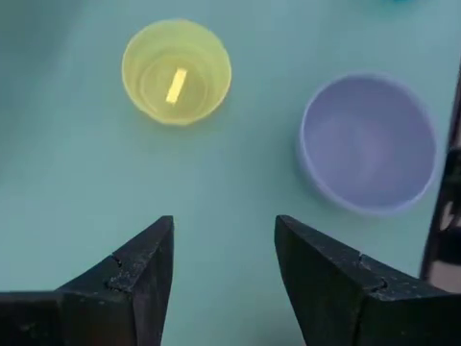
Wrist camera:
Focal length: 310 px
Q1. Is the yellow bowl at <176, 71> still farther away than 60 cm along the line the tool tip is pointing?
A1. no

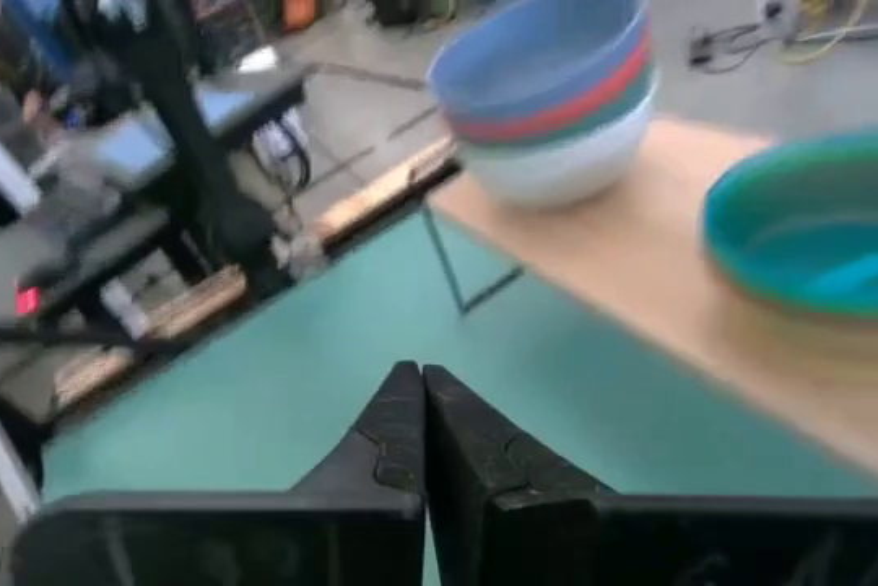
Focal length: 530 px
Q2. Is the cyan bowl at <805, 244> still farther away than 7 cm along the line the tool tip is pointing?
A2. yes

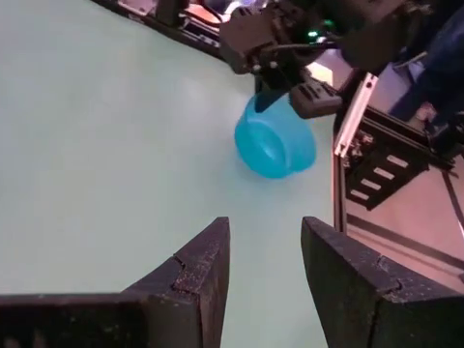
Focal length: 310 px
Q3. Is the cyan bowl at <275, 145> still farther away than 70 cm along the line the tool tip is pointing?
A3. no

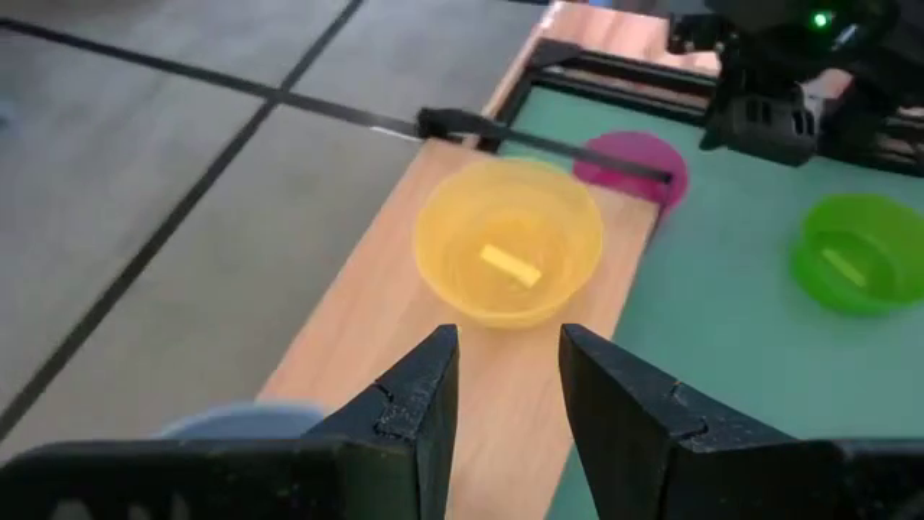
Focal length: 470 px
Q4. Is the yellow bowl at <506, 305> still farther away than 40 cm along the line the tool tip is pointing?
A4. no

